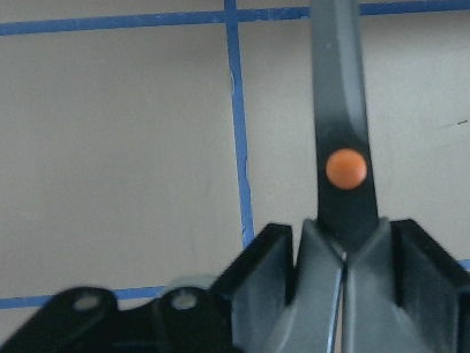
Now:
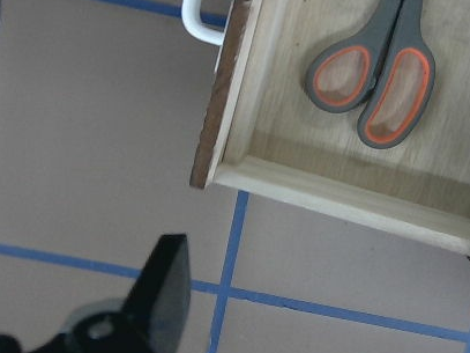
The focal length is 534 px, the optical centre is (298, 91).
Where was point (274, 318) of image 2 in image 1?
[291, 29]
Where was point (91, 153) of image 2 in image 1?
out of view
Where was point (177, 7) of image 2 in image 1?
out of view
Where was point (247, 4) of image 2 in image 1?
out of view
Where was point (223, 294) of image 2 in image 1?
[230, 17]
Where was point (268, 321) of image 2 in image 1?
[285, 33]
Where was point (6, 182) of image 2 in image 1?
out of view
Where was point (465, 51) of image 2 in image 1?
out of view
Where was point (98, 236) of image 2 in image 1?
out of view
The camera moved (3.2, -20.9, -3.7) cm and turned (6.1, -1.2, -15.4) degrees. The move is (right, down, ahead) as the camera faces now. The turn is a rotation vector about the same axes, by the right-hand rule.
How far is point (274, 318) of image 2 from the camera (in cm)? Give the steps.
In image 1: (291, 29)
Lens distortion: small
Corrected for the turn = (291, 29) rotated by (-6.1, 1.2, 15.4) degrees = (311, 87)
Disparity in y = 87 - 318 = -231 px
Pixels from centre = 87 - 91 = -4 px
Depth = (focal length · move down - pixels from centre · move ahead) / disparity = (534 · (-20.9) - (-4) · (-3.7)) / (-231) = (-11160.6 - 14.8) / (-231) = -11175.4 / (-231) = 48.4 cm
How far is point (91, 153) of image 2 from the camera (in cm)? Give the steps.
In image 1: out of view, so can't triangulate
Estimated depth ≈ 46.8 cm
